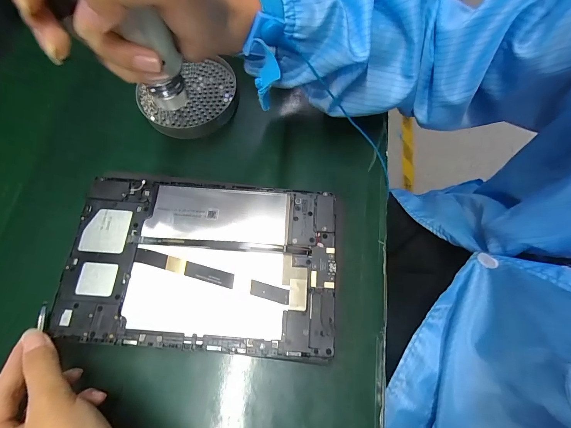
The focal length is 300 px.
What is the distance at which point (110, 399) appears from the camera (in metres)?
0.25

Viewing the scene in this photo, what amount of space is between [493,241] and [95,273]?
0.38m

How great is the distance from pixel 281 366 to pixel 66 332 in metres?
0.18

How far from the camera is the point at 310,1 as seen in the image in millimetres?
221

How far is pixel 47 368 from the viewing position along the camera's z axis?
216 millimetres

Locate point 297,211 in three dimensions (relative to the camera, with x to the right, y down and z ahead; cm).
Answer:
(1.2, -0.2, 28.8)

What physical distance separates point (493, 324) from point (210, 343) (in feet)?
0.94

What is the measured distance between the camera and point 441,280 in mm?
400

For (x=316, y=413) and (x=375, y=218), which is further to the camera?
(x=375, y=218)

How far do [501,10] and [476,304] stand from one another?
282 mm

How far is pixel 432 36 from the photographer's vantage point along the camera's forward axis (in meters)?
0.27

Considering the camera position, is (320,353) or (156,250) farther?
(156,250)

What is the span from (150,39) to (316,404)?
0.30 meters

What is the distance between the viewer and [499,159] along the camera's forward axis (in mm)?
1047

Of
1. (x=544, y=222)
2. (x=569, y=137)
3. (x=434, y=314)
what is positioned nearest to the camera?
(x=544, y=222)

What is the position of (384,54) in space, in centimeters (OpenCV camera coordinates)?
(8.9, -14.3, 27.0)

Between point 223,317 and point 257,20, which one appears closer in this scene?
point 257,20

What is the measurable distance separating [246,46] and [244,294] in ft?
0.65

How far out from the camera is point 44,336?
235 millimetres

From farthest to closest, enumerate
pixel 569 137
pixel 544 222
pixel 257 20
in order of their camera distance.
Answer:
pixel 569 137 → pixel 544 222 → pixel 257 20

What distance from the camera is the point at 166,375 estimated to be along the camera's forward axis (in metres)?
0.28

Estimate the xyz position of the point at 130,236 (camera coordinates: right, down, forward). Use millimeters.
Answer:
(-144, 21, 279)

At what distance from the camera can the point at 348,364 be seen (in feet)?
0.88
